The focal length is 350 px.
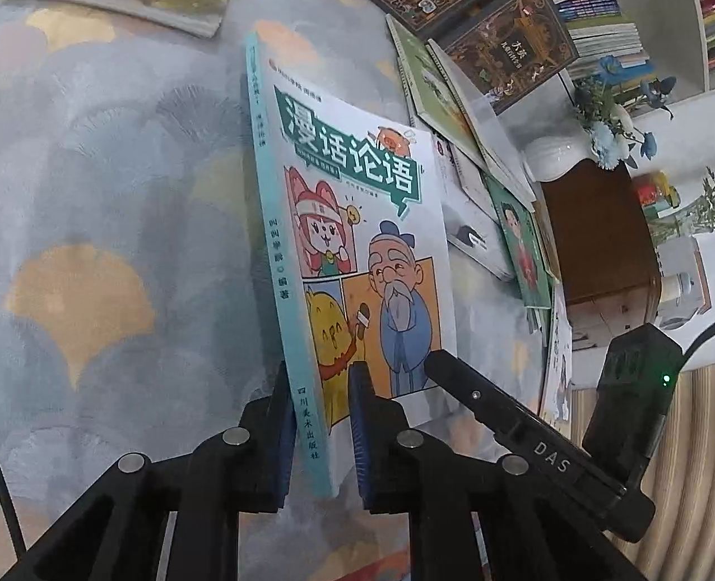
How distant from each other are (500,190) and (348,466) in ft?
1.114

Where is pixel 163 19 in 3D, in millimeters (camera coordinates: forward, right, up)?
(123, -102, 150)

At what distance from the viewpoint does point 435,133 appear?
0.303 meters

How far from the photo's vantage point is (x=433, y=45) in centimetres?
39.5

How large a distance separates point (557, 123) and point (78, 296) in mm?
827

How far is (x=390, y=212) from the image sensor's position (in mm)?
212

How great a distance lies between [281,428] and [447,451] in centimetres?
4.4

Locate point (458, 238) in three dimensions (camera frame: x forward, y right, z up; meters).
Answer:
(0.270, 0.082, 0.042)

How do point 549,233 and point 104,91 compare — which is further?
point 549,233

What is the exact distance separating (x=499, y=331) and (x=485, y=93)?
423mm

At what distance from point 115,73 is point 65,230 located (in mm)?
83

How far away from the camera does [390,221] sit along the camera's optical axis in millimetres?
210

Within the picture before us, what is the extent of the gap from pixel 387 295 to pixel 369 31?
0.989 ft

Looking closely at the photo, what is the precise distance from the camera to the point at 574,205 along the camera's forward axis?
2.194 feet

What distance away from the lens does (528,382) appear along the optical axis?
1.179ft

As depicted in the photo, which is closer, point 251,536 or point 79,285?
point 79,285

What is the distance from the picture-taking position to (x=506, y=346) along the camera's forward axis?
324 mm

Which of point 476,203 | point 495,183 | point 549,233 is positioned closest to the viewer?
point 476,203

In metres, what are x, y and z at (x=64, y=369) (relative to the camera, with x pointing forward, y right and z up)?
(0.081, -0.096, -0.028)

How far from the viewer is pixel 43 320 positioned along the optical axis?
0.257ft

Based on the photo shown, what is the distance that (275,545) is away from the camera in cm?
11.7

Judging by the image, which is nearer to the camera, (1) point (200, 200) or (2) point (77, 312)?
(2) point (77, 312)

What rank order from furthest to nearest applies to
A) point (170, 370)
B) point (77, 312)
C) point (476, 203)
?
1. point (476, 203)
2. point (170, 370)
3. point (77, 312)
